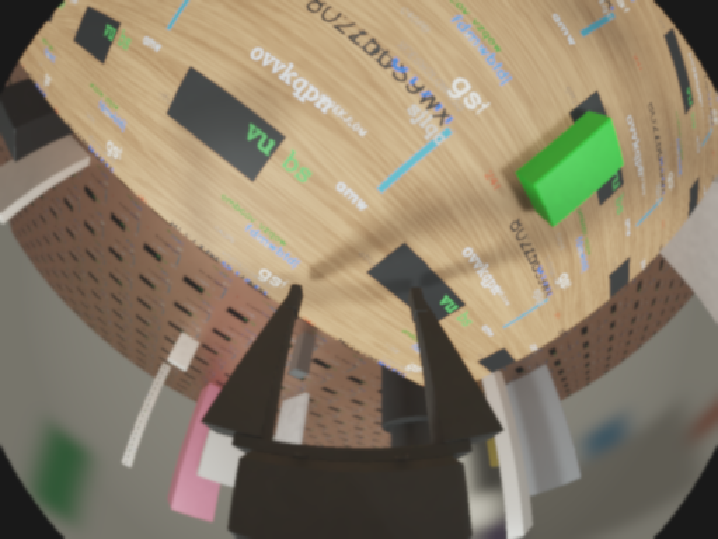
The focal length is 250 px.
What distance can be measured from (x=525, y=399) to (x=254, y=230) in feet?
8.55

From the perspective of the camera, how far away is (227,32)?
0.216ft

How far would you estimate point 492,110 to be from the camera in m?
0.09

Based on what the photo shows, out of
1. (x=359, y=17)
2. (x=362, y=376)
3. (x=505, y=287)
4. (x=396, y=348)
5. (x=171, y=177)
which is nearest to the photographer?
(x=359, y=17)

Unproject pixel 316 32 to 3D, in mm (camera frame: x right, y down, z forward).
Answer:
(-18, -101, 71)

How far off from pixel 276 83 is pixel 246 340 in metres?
1.84

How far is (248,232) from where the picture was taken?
13.5cm

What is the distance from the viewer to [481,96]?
8.4 centimetres

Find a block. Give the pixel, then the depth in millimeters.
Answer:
(571,167), 80 millimeters

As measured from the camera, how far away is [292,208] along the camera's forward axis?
0.411ft

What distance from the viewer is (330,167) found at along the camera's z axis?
0.11m

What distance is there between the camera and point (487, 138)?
0.10 meters

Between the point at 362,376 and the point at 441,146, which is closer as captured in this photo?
the point at 441,146

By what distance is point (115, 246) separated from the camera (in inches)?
45.64

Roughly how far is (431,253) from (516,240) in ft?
0.18

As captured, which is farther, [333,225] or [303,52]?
[333,225]

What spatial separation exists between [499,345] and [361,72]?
0.23 metres

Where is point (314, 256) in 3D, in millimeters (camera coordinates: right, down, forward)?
(-26, -8, 144)
